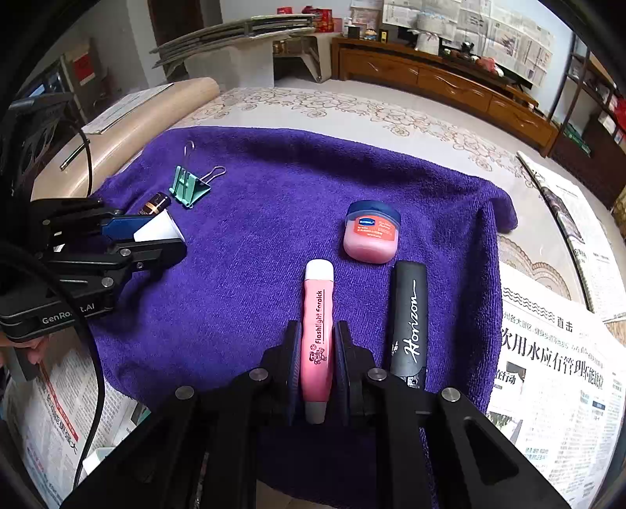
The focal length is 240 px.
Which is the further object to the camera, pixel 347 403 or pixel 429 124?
pixel 429 124

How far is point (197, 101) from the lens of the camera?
323 mm

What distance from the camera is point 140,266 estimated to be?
120 millimetres

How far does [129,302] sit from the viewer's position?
5.45 inches

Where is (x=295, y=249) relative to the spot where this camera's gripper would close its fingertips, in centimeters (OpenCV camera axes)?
(-1.5, -4.8, 2.7)

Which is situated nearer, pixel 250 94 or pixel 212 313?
pixel 212 313

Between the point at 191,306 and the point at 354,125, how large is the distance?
0.857ft

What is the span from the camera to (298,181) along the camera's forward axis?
0.191 metres

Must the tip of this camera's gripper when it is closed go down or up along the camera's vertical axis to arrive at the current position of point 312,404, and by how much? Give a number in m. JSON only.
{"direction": "down", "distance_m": 0.027}

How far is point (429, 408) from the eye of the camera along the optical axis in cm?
6.1

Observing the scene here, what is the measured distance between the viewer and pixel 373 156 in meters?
0.165

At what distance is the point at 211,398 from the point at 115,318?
0.137m

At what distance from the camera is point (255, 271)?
0.488ft

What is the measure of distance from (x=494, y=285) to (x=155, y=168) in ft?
1.027

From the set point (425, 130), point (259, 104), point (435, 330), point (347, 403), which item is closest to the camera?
point (347, 403)

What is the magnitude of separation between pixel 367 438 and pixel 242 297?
10.7 cm

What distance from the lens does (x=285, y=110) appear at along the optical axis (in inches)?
11.30

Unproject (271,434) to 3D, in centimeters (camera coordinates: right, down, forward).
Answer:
(-2.4, 8.5, 10.0)

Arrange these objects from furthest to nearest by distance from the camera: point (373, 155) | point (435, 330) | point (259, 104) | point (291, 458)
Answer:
1. point (259, 104)
2. point (373, 155)
3. point (435, 330)
4. point (291, 458)

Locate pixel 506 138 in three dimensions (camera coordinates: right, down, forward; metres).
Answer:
(1.333, -0.912, 1.122)

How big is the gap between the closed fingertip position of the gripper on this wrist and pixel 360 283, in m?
0.039

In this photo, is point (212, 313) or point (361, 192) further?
point (361, 192)

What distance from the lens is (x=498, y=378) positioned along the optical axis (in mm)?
111

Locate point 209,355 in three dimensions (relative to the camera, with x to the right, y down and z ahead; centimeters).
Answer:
(-6.2, 5.0, 12.2)

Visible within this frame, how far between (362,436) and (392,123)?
1.070 feet

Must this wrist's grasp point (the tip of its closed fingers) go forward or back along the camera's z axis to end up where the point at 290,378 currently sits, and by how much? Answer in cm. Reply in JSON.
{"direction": "back", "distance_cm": 5.6}

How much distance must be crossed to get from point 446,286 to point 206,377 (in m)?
0.155
